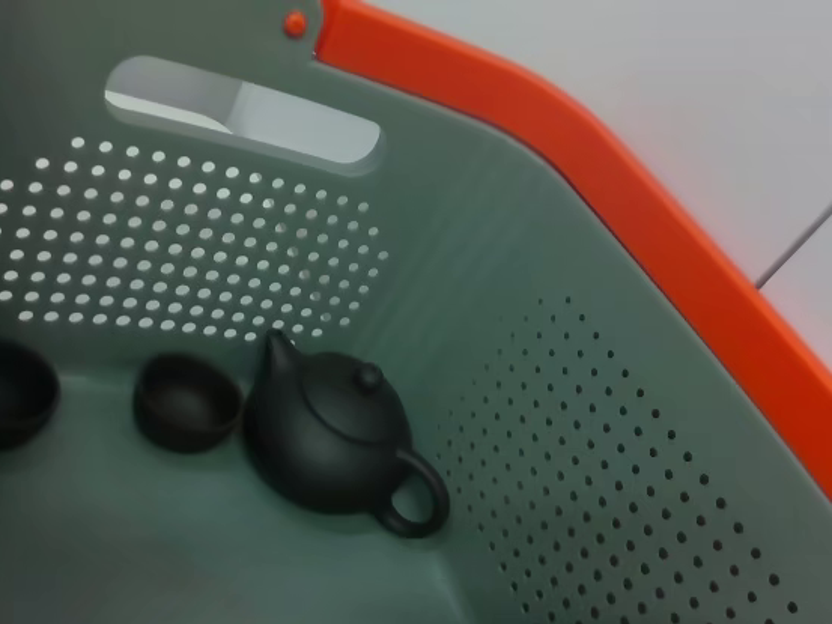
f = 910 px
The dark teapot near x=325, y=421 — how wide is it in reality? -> 9.0 cm or so.
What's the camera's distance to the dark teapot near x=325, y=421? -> Depth: 39.5 cm.
